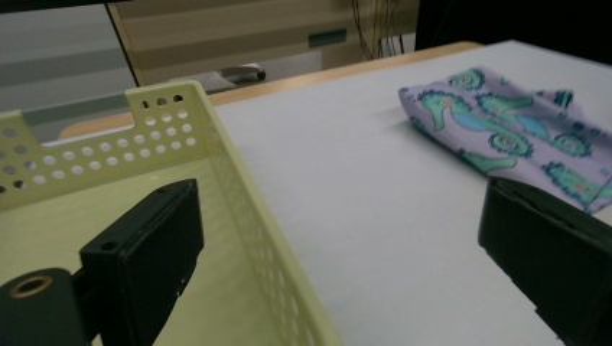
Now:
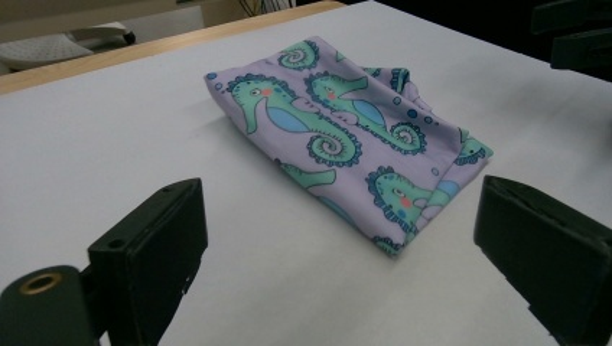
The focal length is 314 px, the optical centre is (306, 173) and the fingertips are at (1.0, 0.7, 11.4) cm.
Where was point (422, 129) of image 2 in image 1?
[587, 139]
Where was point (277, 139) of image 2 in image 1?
[462, 134]
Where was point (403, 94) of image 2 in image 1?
[567, 111]
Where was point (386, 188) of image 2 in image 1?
[560, 176]
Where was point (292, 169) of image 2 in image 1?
[474, 157]
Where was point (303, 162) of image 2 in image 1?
[486, 151]
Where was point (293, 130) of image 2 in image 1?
[476, 129]
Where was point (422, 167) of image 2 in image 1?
[590, 168]
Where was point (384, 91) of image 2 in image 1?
[549, 108]
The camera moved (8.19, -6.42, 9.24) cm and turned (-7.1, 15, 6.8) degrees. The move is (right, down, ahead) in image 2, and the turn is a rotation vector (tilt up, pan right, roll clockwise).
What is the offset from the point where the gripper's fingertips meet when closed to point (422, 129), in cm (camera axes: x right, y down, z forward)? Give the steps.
In image 1: (587, 139)
Lens distortion: small
With the camera's turn undone = (587, 139) rotated by (7.1, -15, -6.8) degrees = (463, 84)
Parallax in y = 84 - 129 = -45 px
Pixels from centre = 84 - 173 = -89 px
Depth = (focal length · move down - pixels from centre · move ahead) / parallax = (314 · (-6.42) - (-89) · 9.24) / (-45) = (-2015.88 - (-822.36)) / (-45) = -1193.52 / (-45) = 26.5 cm
Right of the camera = (x - centre x) · depth / focal length = (422 - 306) · 26.5 / 314 = 9.8 cm
Down from the camera = (y - centre y) · depth / focal length = (129 - 173) · 26.5 / 314 = -3.7 cm
Offset = (right, down, depth) - fingertips = (9.8, -3.7, 26.5) - (1.0, 0.7, 11.4) = (8.8, -4.4, 15.1) cm
Between the fingers? no
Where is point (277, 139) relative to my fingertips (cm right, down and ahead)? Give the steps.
In image 1: (462, 134)
Lens distortion: small
With the camera's turn undone = (462, 134) rotated by (7.1, -15, -6.8) degrees = (365, 86)
Parallax in x = 365 - 277 = 88 px
Pixels from centre = 365 - 306 = 59 px
Depth = (focal length · move right - pixels from centre · move ahead) / parallax = (314 · 8.19 - 59 · 9.24) / 88 = (2571.66 - 545.16) / 88 = 2026.5 / 88 = 23.0 cm
Right of the camera = (x - centre x) · depth / focal length = (277 - 306) · 23.0 / 314 = -2.1 cm
Down from the camera = (y - centre y) · depth / focal length = (139 - 173) · 23.0 / 314 = -2.5 cm
Offset = (right, down, depth) - fingertips = (-2.1, -2.5, 23.0) - (1.0, 0.7, 11.4) = (-3.1, -3.2, 11.6) cm
Between the fingers? no
